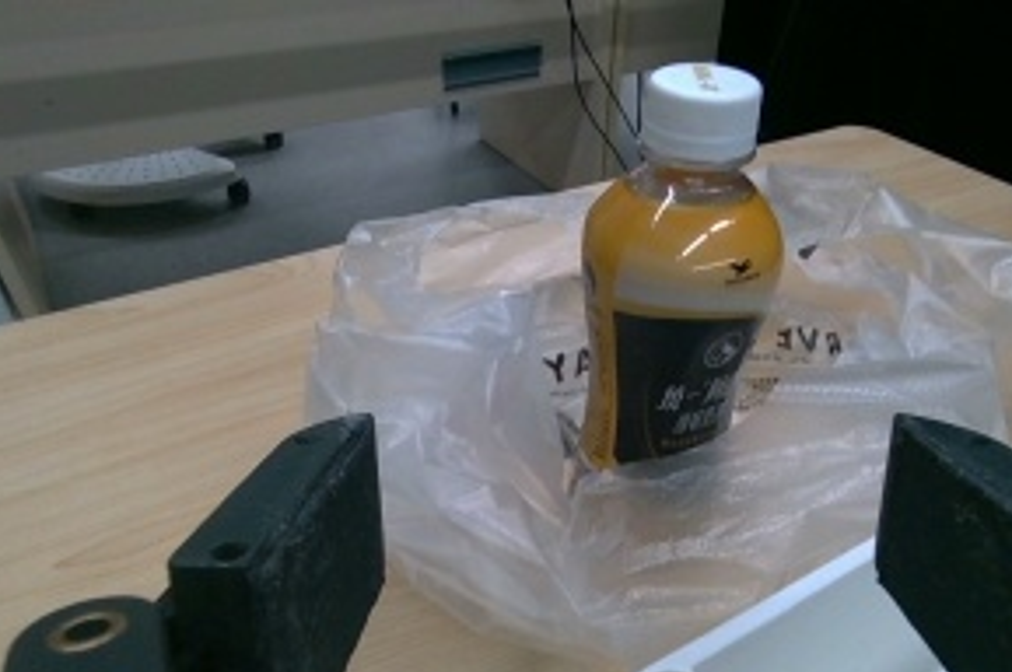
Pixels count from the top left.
I need the width of the white cap. Use inches. -> 1.2
Estimate the camera's range to the bottle. Use inches. -> 7.9
Depth to the white cap, please. Use inches. -> 7.3
